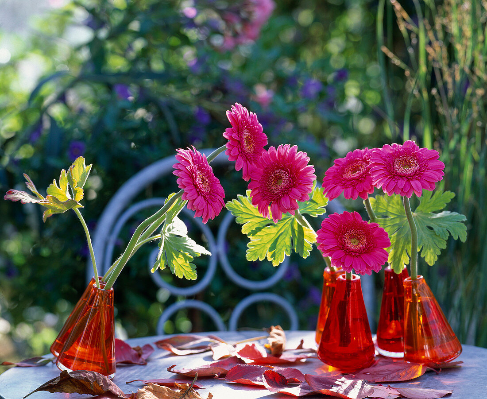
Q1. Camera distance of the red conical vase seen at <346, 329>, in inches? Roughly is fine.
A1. 34 inches

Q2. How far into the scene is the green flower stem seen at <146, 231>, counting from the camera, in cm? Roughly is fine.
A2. 86 centimeters

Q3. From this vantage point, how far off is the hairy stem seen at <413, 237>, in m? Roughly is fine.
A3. 0.87 meters

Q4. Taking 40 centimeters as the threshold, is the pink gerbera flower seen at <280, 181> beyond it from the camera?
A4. yes

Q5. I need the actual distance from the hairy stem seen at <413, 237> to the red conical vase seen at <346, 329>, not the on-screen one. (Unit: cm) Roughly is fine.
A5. 14 centimeters

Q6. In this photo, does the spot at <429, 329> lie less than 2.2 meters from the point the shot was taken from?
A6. yes

